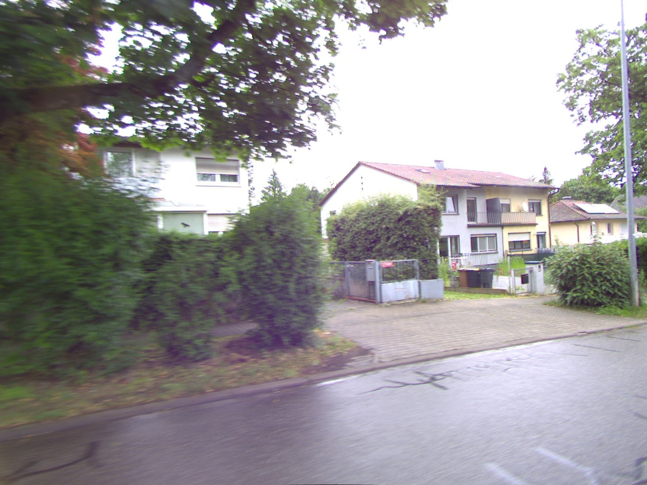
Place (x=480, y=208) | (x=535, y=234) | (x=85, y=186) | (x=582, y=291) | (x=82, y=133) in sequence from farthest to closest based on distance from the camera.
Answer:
(x=535, y=234) > (x=480, y=208) > (x=582, y=291) > (x=82, y=133) > (x=85, y=186)

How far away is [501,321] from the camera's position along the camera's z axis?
8.61 meters

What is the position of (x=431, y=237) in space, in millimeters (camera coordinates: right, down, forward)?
(3301, -139, 12026)

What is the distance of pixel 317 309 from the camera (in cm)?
627

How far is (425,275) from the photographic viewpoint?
39.3 ft

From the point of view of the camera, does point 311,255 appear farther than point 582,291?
No

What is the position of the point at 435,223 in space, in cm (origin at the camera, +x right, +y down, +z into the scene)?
(345, -57, 1218)

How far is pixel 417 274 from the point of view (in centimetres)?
1192

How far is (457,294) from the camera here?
509 inches

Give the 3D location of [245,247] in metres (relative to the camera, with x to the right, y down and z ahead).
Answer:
(-1.17, 0.08, 6.05)

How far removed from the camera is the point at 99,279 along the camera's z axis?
4681mm

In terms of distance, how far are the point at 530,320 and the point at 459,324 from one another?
1.87m

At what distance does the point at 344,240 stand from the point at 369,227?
1643 mm

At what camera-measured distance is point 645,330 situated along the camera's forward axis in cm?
772

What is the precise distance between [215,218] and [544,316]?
14.4 meters

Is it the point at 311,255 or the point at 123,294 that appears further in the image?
the point at 311,255

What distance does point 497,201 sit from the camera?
31009mm

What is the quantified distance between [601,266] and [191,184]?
16.0 meters

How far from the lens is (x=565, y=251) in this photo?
38.5 ft

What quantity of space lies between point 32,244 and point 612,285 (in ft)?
41.7

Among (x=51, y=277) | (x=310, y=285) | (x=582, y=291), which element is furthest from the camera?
(x=582, y=291)

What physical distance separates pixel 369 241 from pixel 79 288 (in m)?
10.3

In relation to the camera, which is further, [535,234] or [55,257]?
[535,234]
